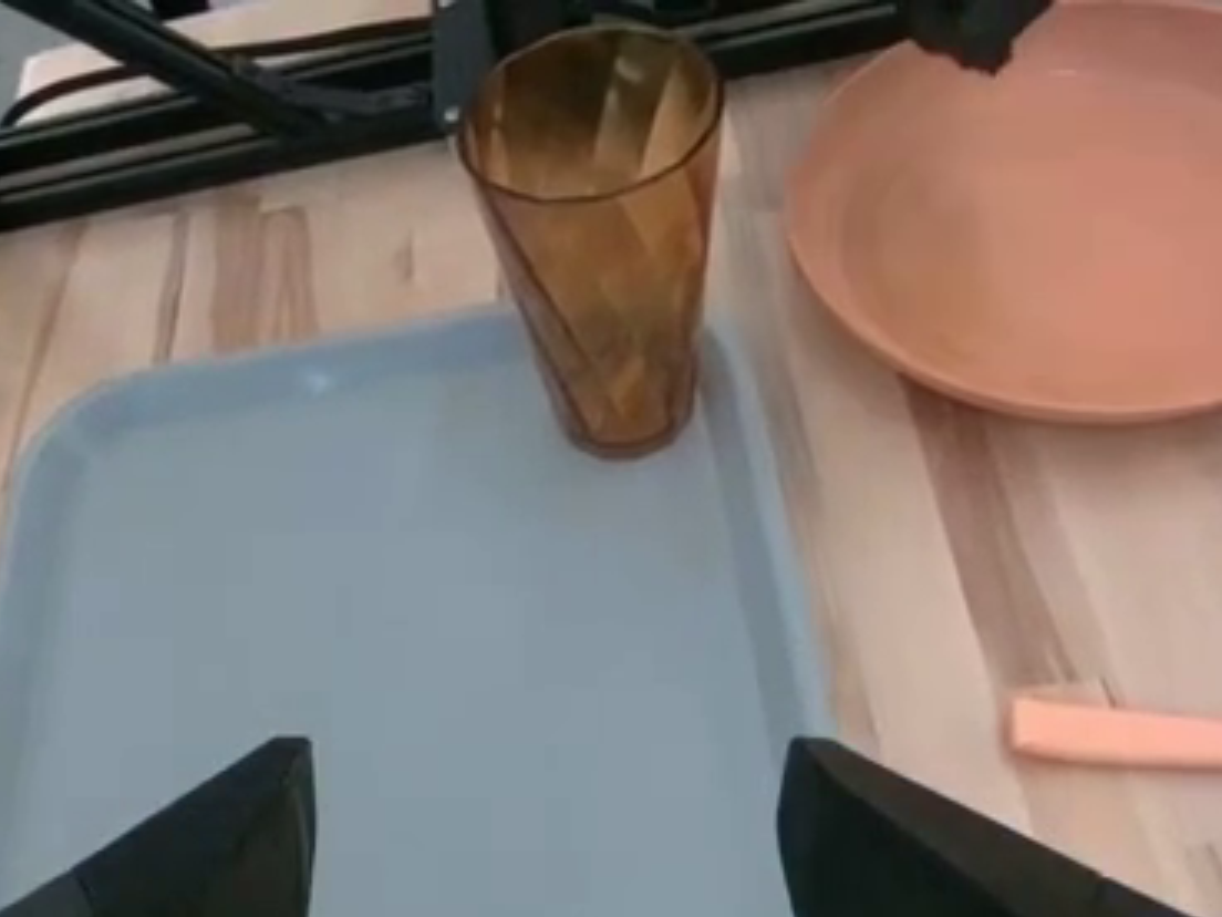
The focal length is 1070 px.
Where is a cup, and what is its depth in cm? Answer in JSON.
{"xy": [589, 131], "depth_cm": 43.0}
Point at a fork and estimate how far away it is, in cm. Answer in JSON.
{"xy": [1054, 732], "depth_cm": 38.4}
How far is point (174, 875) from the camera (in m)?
0.073
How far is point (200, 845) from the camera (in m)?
0.078
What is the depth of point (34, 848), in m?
0.459
